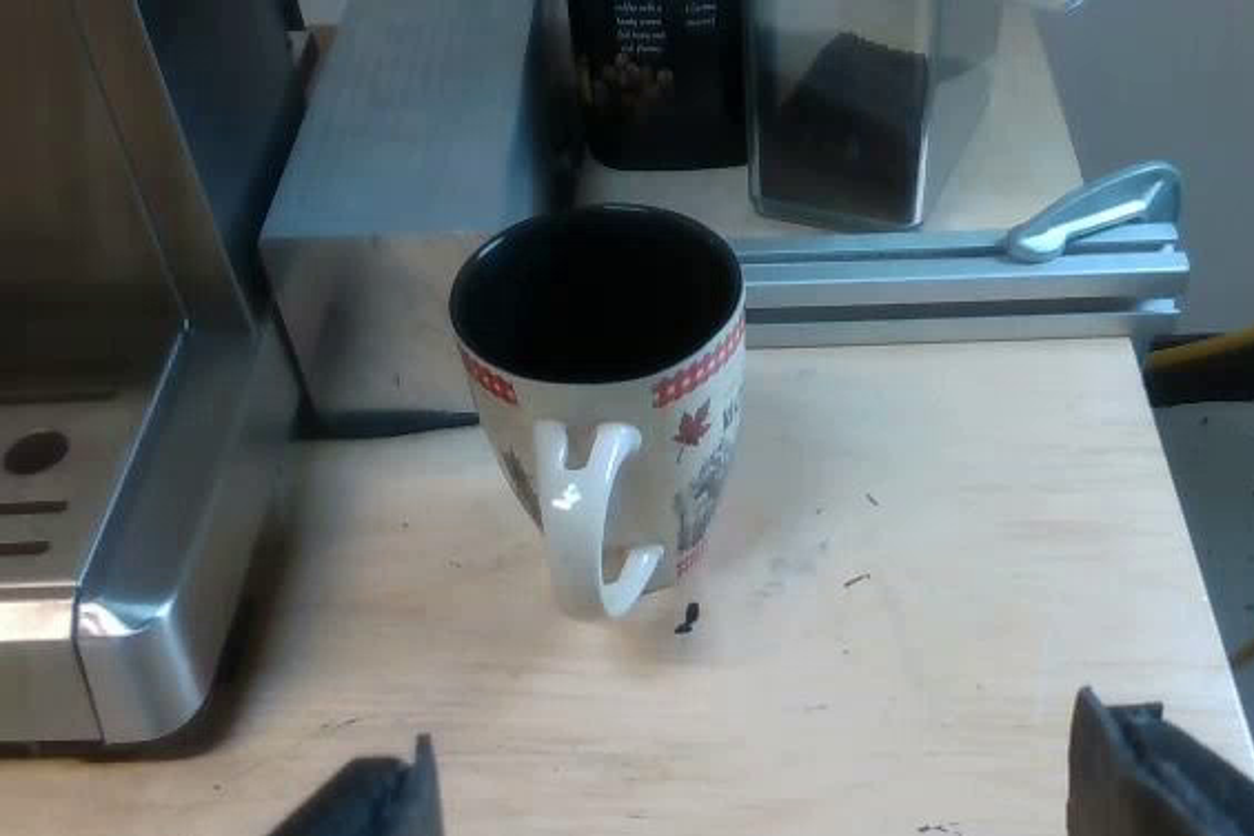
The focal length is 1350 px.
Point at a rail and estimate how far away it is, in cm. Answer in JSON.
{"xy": [957, 267], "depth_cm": 50.0}
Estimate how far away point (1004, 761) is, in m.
0.390
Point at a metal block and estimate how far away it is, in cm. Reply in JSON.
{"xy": [413, 156], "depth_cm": 45.8}
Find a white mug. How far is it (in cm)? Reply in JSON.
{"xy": [602, 389], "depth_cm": 34.5}
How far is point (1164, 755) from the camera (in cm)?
10.3
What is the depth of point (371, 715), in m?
0.411
